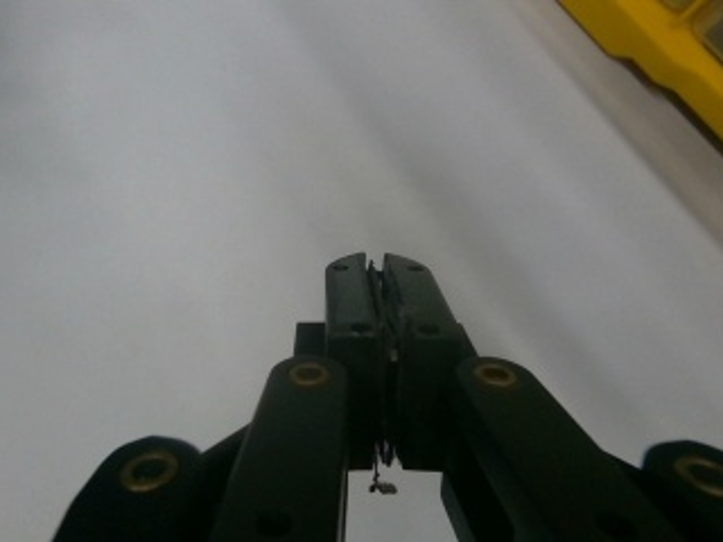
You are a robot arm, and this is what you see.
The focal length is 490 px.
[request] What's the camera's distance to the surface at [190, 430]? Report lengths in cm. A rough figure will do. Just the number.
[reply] 20
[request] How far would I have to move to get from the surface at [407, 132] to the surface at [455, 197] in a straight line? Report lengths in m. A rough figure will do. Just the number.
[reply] 0.04
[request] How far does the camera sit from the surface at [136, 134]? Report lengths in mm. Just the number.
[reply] 222
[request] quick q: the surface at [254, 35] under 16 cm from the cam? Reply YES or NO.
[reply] NO.
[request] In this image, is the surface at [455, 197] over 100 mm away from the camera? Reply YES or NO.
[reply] YES.
